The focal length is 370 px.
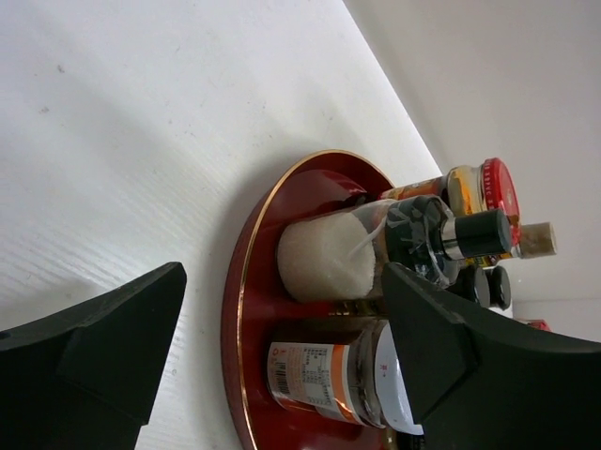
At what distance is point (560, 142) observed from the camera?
0.522m

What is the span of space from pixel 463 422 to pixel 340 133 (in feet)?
1.067

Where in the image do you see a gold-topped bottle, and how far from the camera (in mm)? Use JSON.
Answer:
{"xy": [535, 239], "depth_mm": 296}

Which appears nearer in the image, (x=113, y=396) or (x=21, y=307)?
(x=113, y=396)

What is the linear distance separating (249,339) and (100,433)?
14.5 cm

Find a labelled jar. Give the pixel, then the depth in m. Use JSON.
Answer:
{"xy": [319, 375], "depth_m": 0.205}

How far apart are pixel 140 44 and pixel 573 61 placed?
19.25 inches

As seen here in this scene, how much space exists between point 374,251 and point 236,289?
0.084m

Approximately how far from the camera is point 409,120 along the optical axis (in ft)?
1.741

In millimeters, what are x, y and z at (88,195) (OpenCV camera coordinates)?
(-100, -17, 177)

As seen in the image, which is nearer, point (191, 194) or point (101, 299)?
point (101, 299)

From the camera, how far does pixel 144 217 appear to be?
197 mm

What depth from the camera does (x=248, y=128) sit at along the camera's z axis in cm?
27.0

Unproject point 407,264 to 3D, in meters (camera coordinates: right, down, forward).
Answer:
(0.063, 0.019, 0.202)

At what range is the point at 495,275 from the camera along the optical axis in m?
0.334

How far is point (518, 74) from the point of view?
0.467 meters

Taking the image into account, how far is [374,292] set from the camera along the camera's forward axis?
22.9cm

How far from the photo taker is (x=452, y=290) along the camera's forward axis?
0.898 ft

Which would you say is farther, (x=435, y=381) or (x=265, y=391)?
(x=265, y=391)
